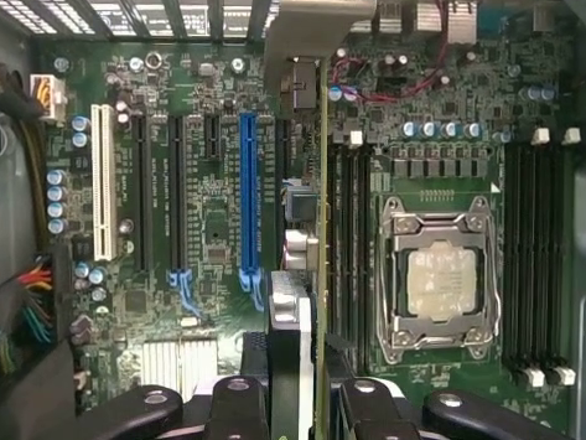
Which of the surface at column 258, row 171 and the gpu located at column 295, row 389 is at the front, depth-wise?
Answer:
Closer: the gpu located at column 295, row 389
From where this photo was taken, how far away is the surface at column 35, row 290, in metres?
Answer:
Around 0.245 metres.
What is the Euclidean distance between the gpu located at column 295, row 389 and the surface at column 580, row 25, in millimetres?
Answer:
About 294 millimetres.
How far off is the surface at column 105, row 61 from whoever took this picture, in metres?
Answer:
Estimated at 0.268 metres.
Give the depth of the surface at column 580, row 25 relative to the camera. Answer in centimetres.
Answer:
I'd estimate 29.8 centimetres.
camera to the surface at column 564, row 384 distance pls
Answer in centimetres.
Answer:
The depth is 32.5 centimetres.
